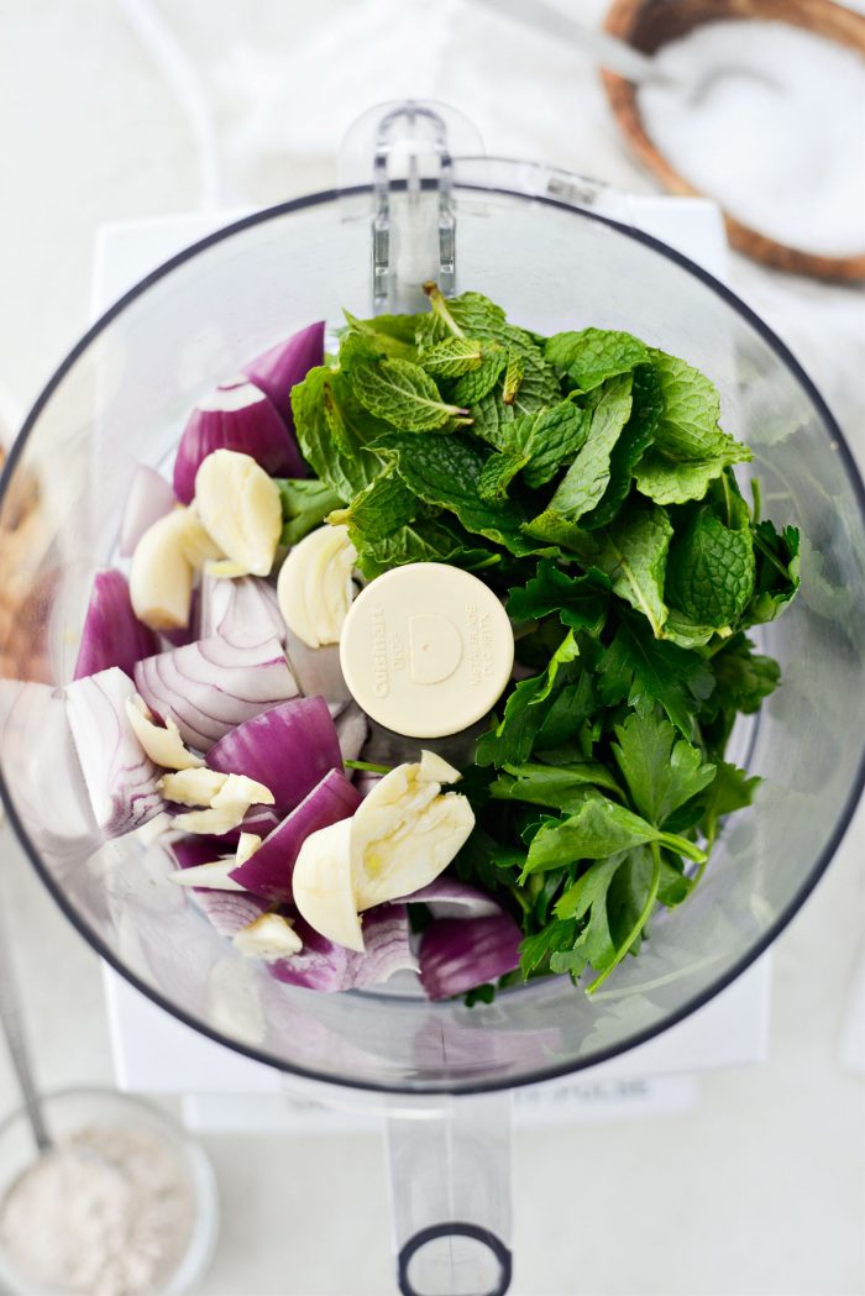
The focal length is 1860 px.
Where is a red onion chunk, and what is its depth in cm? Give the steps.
Position in the image: (111, 753)
Edges: (90, 676), (131, 830)
Size in pixels = √((131 − 90)² + (830 − 676)²) = 159 px
Real size ≈ 4.3 cm
Distance from the camera = focal length × real size ÷ size in pixels = 1860 × 4.3 ÷ 159 = 50.3 cm
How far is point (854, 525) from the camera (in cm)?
50.5
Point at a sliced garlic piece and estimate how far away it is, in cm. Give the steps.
Position in the image: (407, 834)
Edges: (358, 908), (449, 766)
Size in pixels = √((449 − 358)² + (908 − 766)²) = 169 px
Real size ≈ 4.5 cm
Distance from the camera = focal length × real size ÷ size in pixels = 1860 × 4.5 ÷ 169 = 49.5 cm
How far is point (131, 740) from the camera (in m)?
0.50
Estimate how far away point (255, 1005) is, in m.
0.54
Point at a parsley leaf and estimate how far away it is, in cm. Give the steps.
Position in the image: (659, 766)
Edges: (629, 715), (680, 804)
Size in pixels = √((680 − 629)² + (804 − 715)²) = 103 px
Real size ≈ 2.7 cm
Distance from the camera = focal length × real size ÷ size in pixels = 1860 × 2.7 ÷ 103 = 48.8 cm
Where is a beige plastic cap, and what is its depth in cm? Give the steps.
Position in the image: (426, 650)
Edges: (413, 736), (440, 562)
Size in pixels = √((440 − 413)² + (736 − 562)²) = 176 px
Real size ≈ 4.7 cm
Distance from the camera = focal length × real size ÷ size in pixels = 1860 × 4.7 ÷ 176 = 49.7 cm
